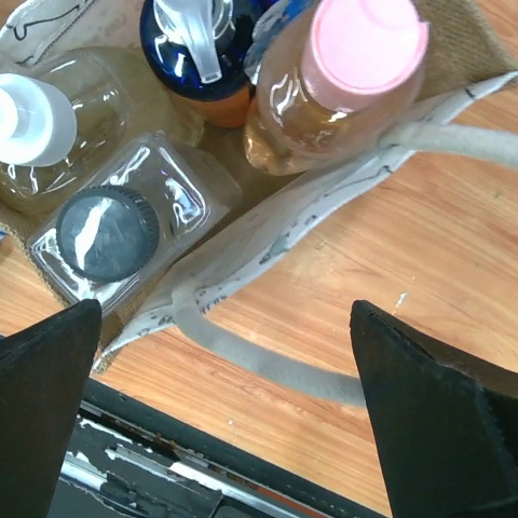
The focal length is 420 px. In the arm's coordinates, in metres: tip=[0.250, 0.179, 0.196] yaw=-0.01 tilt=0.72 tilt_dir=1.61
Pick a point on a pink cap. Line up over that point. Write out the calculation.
Pink cap: pixel (366, 45)
Where the gripper would land: (229, 291)
Gap right in the image ≈ 0.039 m
Gap up in the image ≈ 0.079 m
Image right, in the arm's axes = (cos(yaw), sin(yaw)) = (cos(-0.01), sin(-0.01)) = (1.000, -0.010)
Image up, in the arm's axes = (-sin(yaw), cos(yaw)) = (0.010, 1.000)
Move = gap right × image right + gap up × image up = 0.039 × (1.000, -0.010) + 0.079 × (0.010, 1.000) = (0.040, 0.079) m
Goal = tip + move = (0.250, 0.179) + (0.040, 0.079) = (0.290, 0.258) m
Distance to move = √(0.040² + 0.079²) = 0.089 m
Lined up already (within 0.02 m)? 0.089 ≥ 0.02, so no
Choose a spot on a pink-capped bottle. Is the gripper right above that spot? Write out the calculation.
Pink-capped bottle: pixel (342, 75)
Where the gripper would land: (229, 291)
Gap right in the image ≈ 0.034 m
Gap up in the image ≈ 0.072 m
Image right, in the arm's axes = (cos(yaw), sin(yaw)) = (cos(-0.01), sin(-0.01)) = (1.000, -0.010)
Image up, in the arm's axes = (-sin(yaw), cos(yaw)) = (0.010, 1.000)
Move = gap right × image right + gap up × image up = 0.034 × (1.000, -0.010) + 0.072 × (0.010, 1.000) = (0.035, 0.072) m
Goal = tip + move = (0.250, 0.179) + (0.035, 0.072) = (0.285, 0.251) m
Distance to move = √(0.035² + 0.072²) = 0.080 m
Lined up (within 0.02 m)? 0.080 ≥ 0.02, so no
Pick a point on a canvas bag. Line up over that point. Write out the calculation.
Canvas bag: pixel (468, 65)
Where the gripper would land: (229, 291)
Gap right in the image ≈ 0.097 m
Gap up in the image ≈ 0.094 m
Image right, in the arm's axes = (cos(yaw), sin(yaw)) = (cos(-0.01), sin(-0.01)) = (1.000, -0.010)
Image up, in the arm's axes = (-sin(yaw), cos(yaw)) = (0.010, 1.000)
Move = gap right × image right + gap up × image up = 0.097 × (1.000, -0.010) + 0.094 × (0.010, 1.000) = (0.098, 0.093) m
Goal = tip + move = (0.250, 0.179) + (0.098, 0.093) = (0.348, 0.272) m
Distance to move = √(0.098² + 0.093²) = 0.135 m
Lined up already (within 0.02 m)? 0.135 ≥ 0.02, so no
